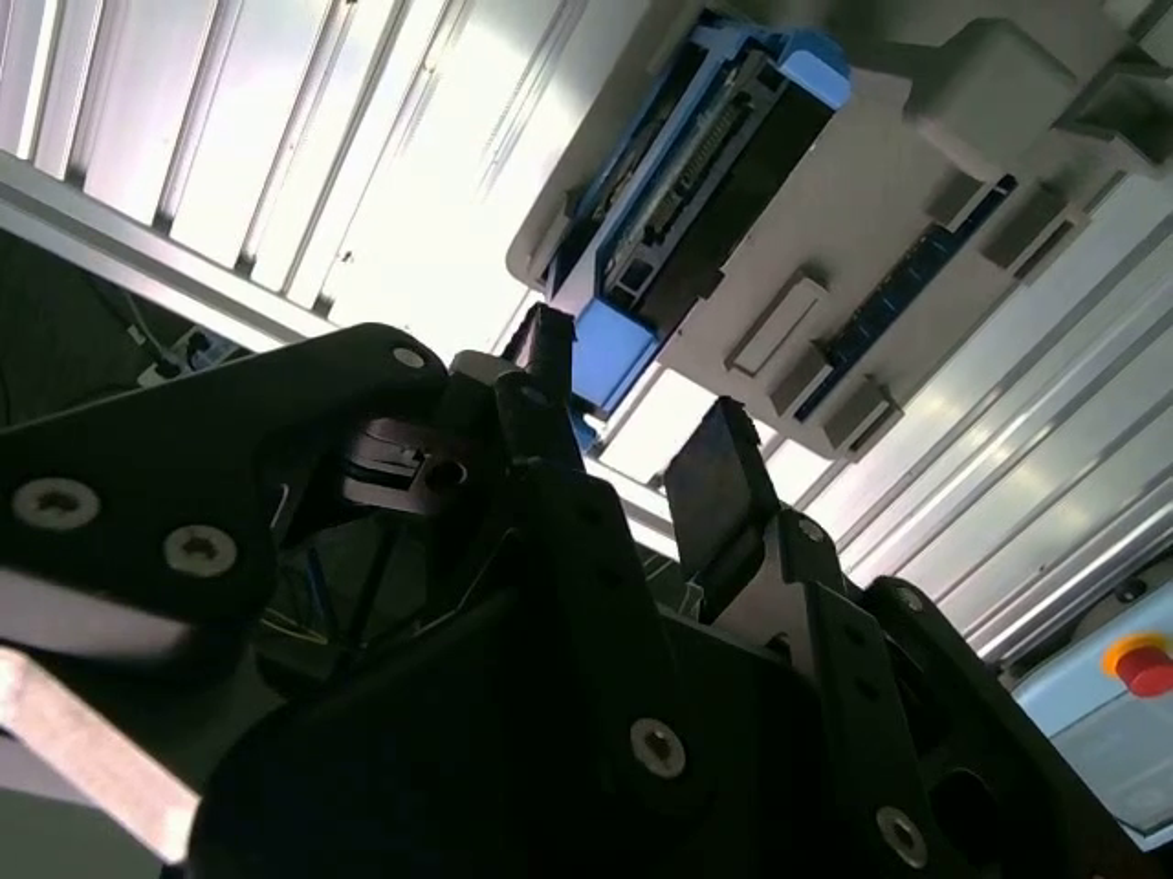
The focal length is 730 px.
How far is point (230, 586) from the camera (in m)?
0.064
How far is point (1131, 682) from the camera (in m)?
0.405
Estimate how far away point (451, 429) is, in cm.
11.1
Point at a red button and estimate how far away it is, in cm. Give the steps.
Pixel: (1146, 667)
Edges: (1144, 647), (1144, 696)
Size in pixels = 696 - 647 = 49 px
Real size: about 2.7 cm
Depth = focal length * real size / size in pixels = 730 * 2.7 / 49 = 40.2 cm
